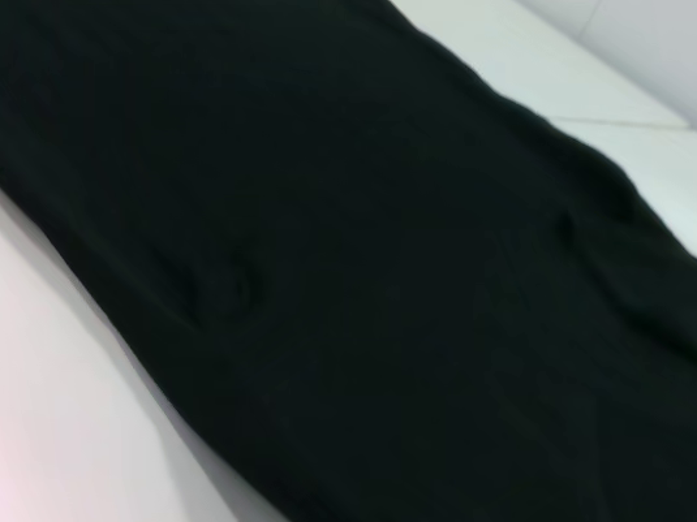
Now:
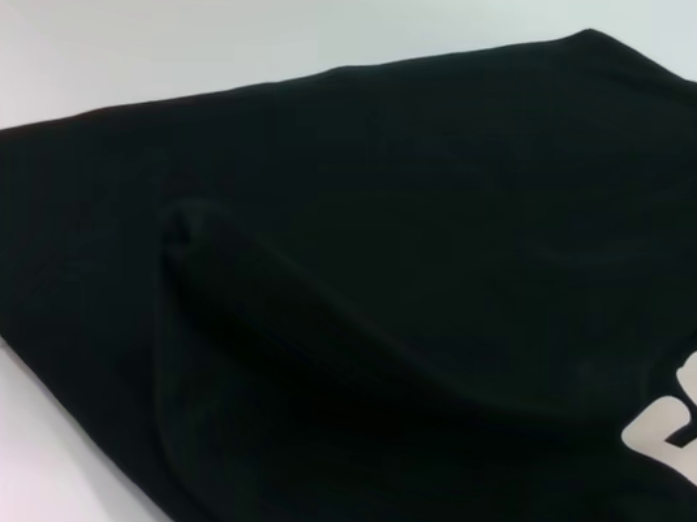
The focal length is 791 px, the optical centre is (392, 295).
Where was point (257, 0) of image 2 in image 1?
out of view
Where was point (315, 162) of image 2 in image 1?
[189, 32]
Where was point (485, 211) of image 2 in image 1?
[316, 103]
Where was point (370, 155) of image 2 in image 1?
[235, 43]
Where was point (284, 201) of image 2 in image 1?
[159, 47]
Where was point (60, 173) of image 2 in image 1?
out of view
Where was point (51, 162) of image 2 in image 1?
out of view
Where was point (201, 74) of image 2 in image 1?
out of view
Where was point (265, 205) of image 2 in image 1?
[142, 45]
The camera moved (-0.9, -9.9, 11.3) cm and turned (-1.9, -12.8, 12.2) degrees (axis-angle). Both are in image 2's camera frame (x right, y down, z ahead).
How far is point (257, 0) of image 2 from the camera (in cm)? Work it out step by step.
Same point in image 1: out of view, so can't triangulate
Depth ≈ 61.9 cm
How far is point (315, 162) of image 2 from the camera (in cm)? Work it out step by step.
Same point in image 1: (189, 32)
Lens distortion: small
Corrected for the turn = (189, 32) rotated by (1.9, 12.8, -12.2) degrees = (316, 43)
Parallax in y = 43 - 162 = -119 px
Pixels from centre = 43 - 295 = -252 px
Depth = (focal length × move down - pixels from centre × move ahead) / parallax = (791 × (-9.9) - (-252) × 11.3) / (-119) = (-7830.9 - (-2847.6)) / (-119) = -4983.3 / (-119) = 41.9 cm
